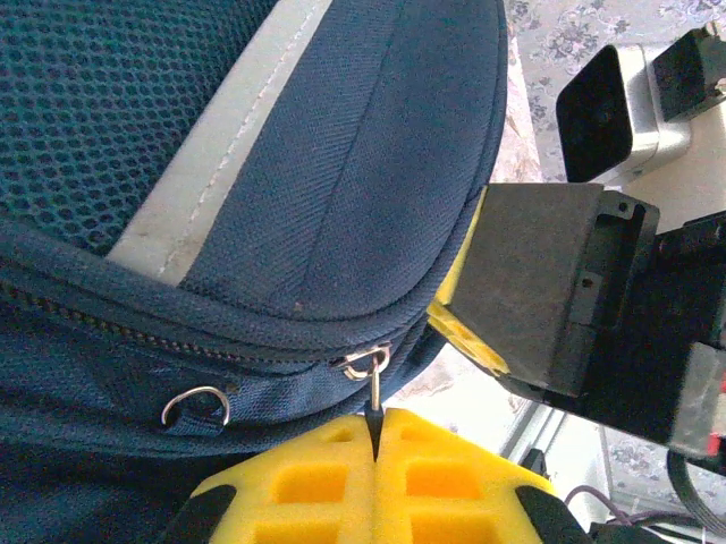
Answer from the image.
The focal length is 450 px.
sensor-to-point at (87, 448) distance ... 2.8 inches
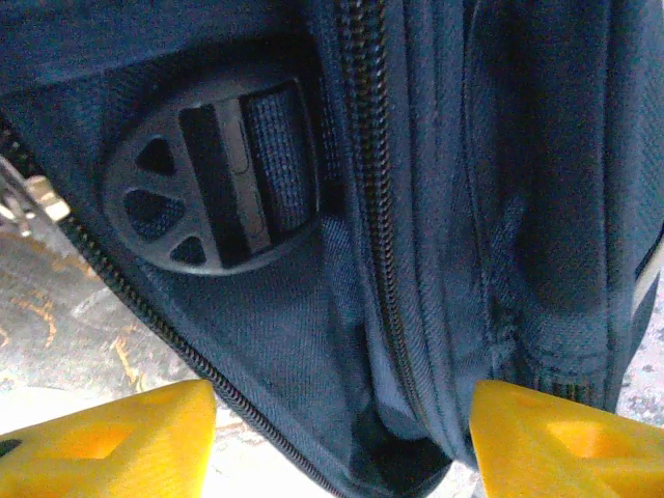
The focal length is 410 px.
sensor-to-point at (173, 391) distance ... 3.2 inches
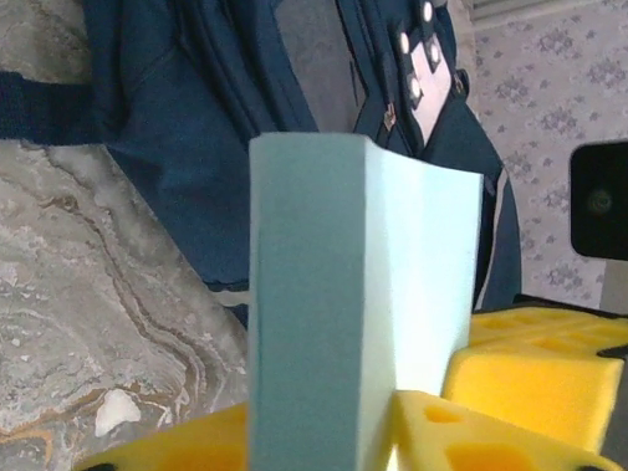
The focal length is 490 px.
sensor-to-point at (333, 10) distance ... 10.1 inches
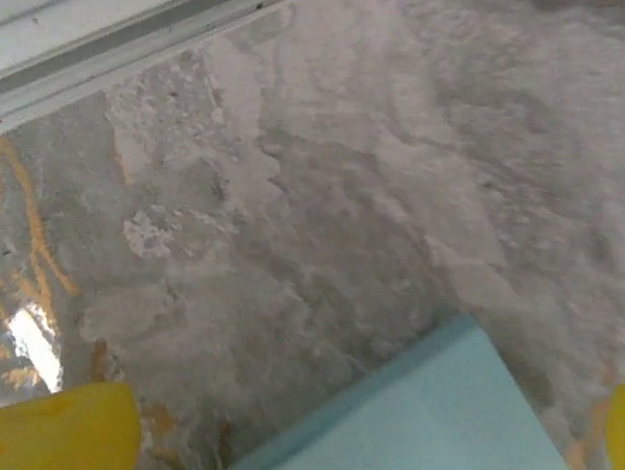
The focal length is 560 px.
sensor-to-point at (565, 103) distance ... 4.1 inches
